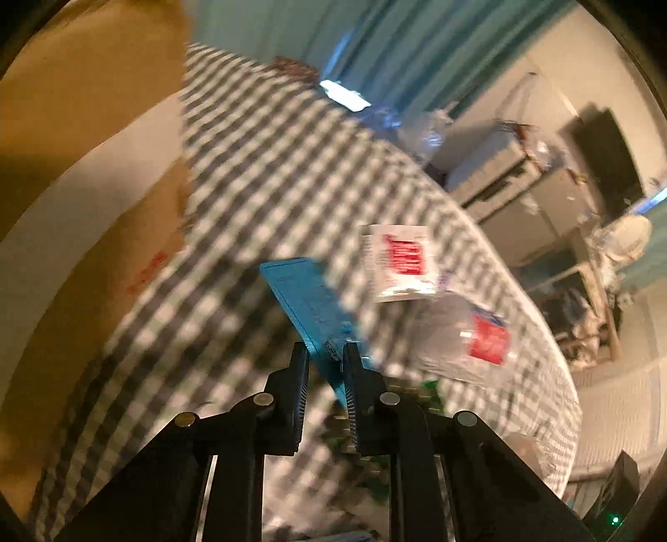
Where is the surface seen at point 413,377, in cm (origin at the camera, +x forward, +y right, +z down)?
(19.3, 7.4, 7.6)

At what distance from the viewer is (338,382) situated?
0.373 feet

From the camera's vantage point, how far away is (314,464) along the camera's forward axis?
14.4cm

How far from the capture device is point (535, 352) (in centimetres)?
26.5

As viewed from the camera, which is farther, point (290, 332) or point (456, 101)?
point (456, 101)

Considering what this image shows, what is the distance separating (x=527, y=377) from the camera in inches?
9.92

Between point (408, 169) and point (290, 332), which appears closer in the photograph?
point (290, 332)

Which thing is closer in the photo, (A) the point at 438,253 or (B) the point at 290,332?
(B) the point at 290,332

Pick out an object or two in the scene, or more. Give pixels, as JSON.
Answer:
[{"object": "blue card", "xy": [306, 302]}]

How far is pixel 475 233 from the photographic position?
0.895 feet

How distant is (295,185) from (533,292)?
77.01 inches

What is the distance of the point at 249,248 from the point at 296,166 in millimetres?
92

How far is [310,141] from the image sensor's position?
225mm

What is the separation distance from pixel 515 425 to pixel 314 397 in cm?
28.4

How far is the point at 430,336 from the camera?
188mm

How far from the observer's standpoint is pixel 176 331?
0.459 feet

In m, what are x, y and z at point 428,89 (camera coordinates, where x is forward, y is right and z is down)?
(1.257, 0.714, -1.329)

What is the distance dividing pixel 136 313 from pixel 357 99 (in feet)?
6.545
